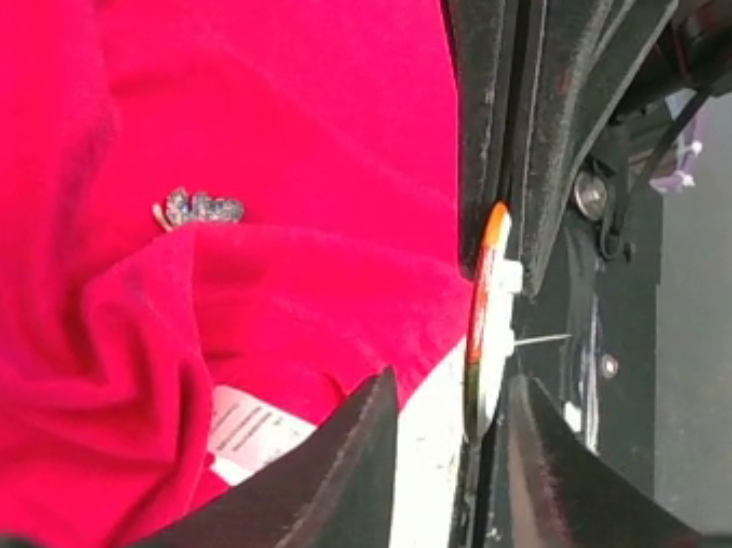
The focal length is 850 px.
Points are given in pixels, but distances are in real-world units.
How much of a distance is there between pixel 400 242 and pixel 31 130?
0.150 m

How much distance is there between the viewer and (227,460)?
0.846 ft

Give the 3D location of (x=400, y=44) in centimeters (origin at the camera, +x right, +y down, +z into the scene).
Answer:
(1.7, -11.0, 40.9)

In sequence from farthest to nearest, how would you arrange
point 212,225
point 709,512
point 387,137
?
point 709,512 > point 387,137 > point 212,225

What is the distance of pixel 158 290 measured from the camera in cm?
23.4

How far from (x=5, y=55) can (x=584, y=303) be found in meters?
0.297

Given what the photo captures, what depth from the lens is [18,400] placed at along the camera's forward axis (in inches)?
8.61

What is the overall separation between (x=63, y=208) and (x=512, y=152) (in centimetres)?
15.9

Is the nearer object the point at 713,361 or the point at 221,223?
the point at 221,223

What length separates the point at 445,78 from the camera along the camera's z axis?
1.388 ft

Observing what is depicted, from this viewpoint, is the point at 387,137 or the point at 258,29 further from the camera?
the point at 387,137

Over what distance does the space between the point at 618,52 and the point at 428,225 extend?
0.218 m

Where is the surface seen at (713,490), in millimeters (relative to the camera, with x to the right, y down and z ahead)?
(211, 133, 489)

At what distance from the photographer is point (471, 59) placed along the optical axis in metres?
0.139

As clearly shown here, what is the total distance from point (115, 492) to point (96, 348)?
0.043m

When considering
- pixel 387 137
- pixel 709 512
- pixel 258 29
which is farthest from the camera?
pixel 709 512

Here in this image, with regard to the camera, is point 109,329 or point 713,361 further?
point 713,361

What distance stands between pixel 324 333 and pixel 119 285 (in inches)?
4.64

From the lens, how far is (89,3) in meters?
0.284

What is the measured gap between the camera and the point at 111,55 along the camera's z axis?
1.023 feet

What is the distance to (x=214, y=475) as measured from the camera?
26.1 cm

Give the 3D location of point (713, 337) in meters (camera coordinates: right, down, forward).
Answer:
(0.230, 0.042, 0.534)

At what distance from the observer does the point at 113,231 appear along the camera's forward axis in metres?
0.295
